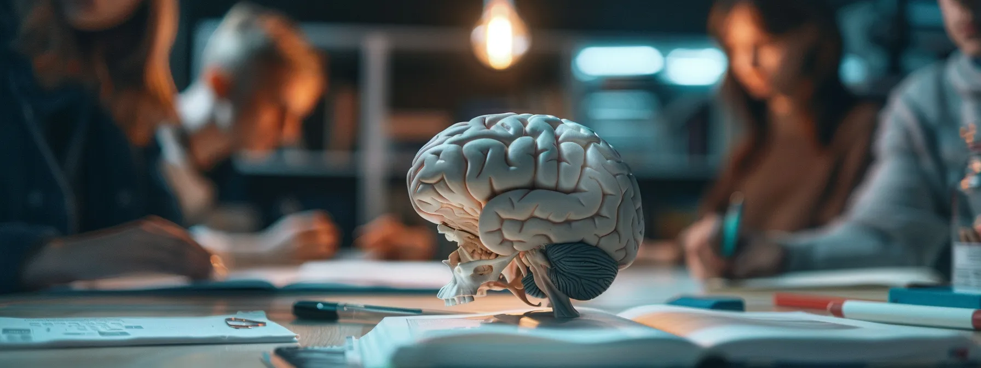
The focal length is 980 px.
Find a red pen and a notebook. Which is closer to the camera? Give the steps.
Red pen: at (806, 300), depth: about 75.8 cm
Notebook: at (297, 280), depth: about 97.1 cm
Compare the depths: 75.8 < 97.1
Closer to the camera: red pen
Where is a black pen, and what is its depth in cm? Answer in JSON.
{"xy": [356, 312], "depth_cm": 72.2}
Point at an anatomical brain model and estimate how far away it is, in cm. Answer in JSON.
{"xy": [529, 209], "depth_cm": 56.8}
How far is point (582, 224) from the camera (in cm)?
57.6
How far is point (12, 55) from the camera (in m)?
0.95
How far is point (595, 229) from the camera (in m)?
0.58
